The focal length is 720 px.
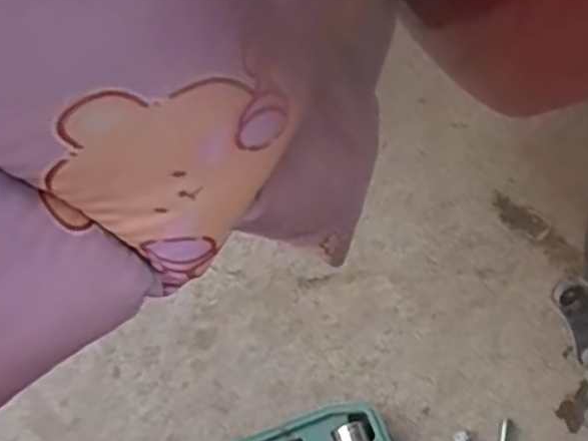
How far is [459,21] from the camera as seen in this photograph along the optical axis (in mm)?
379

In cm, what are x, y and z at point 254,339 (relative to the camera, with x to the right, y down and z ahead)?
(-3.3, 10.5, 64.3)

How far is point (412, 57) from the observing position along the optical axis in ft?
2.379

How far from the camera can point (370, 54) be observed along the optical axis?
1.253ft

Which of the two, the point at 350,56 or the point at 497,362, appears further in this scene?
the point at 497,362

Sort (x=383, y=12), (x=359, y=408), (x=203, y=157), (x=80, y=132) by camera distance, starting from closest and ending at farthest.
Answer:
(x=80, y=132), (x=203, y=157), (x=383, y=12), (x=359, y=408)

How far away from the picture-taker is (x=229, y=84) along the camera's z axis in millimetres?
199

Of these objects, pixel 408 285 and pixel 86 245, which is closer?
pixel 86 245

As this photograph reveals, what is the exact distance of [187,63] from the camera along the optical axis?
187 millimetres

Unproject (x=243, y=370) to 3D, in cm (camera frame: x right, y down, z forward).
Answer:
(-4.2, 13.1, 63.6)

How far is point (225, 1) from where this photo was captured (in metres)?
0.196

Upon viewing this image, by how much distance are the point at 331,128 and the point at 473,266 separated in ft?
0.989

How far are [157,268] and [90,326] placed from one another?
2.6 centimetres

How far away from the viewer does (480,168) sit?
68.2cm

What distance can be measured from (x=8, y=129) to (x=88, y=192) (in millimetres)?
31

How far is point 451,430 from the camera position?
1.905 ft

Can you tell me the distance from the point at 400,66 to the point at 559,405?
14.27 inches

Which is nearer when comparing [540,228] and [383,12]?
[383,12]

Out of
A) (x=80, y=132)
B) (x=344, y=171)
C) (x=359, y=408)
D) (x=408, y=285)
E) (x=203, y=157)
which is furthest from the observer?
(x=408, y=285)

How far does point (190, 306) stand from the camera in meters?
0.661

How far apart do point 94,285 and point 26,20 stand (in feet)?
0.273

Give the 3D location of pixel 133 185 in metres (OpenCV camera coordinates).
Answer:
(-0.042, -0.009, 0.203)

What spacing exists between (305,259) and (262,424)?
0.494 ft
